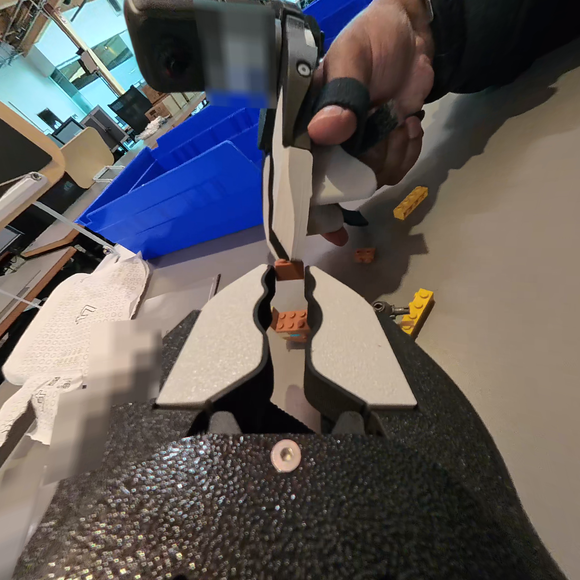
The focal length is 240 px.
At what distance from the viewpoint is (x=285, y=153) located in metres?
0.121

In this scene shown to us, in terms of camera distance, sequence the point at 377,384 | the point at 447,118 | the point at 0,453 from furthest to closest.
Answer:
the point at 0,453
the point at 447,118
the point at 377,384

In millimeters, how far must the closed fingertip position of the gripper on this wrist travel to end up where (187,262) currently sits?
249

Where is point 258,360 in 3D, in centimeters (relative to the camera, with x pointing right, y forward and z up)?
(-0.9, 7.3, -2.1)

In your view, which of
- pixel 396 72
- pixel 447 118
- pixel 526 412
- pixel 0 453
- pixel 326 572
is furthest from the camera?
pixel 0 453

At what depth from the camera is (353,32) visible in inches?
5.30

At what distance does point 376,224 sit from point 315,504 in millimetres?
216

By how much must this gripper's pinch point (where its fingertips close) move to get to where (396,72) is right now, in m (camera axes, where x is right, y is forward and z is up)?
(0.067, 0.008, 0.123)

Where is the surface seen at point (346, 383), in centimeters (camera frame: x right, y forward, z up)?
(1.5, 6.7, -2.6)

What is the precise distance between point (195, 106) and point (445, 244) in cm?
263.0

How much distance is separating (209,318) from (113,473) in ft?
0.158

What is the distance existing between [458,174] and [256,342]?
23.4 cm

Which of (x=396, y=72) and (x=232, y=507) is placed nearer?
(x=232, y=507)

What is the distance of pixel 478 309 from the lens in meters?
0.144

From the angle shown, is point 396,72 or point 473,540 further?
point 396,72

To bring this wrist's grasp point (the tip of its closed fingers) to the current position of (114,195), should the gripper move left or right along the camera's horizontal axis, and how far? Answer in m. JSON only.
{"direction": "left", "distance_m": 0.280}

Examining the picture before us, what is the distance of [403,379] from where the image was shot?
2.69 inches

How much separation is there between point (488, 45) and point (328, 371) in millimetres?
256

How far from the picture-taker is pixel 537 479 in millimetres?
100

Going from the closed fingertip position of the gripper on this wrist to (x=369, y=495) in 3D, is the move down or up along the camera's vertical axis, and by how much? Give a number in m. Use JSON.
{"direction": "down", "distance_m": 0.048}

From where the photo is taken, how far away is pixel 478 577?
0.036m

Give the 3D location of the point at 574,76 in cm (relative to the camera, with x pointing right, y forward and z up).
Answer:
(24.8, 21.2, 18.6)

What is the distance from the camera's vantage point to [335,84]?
0.123 meters

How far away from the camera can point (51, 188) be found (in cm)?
183.5

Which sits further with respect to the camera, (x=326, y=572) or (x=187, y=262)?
(x=187, y=262)

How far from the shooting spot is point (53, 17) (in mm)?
4678

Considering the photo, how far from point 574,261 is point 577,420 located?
8.7 cm
